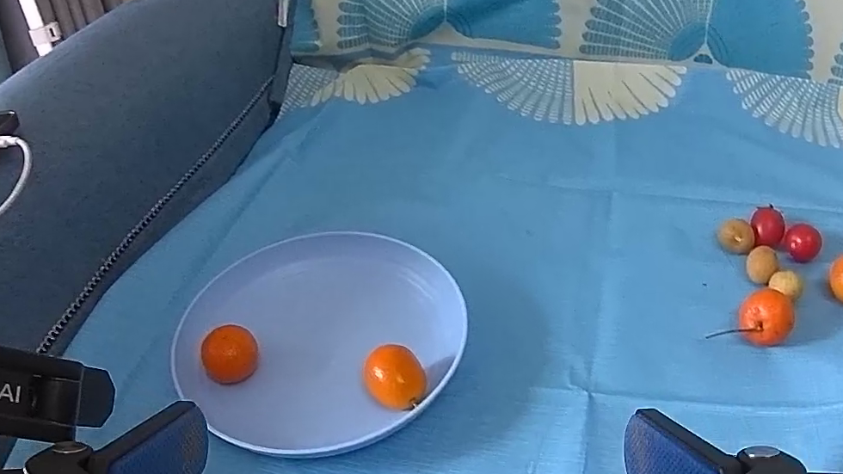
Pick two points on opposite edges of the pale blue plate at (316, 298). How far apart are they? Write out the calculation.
Physical span ≈ 19.8 cm
Edge pixels: (174, 384), (464, 305)
Apparent span = √((464 − 174)² + (384 − 305)²) = 301 px
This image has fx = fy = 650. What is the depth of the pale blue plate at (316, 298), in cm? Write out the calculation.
Distance from the camera = focal length × physical span / apparent span = 650 × 19.8 / 301 = 42.8 cm
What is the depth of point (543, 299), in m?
0.456
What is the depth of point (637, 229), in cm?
49.9
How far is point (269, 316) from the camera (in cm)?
45.5
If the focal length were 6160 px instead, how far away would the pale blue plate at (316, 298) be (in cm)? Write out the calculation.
Distance from the camera = focal length × physical span / apparent span = 6160 × 19.8 / 301 = 405.2 cm
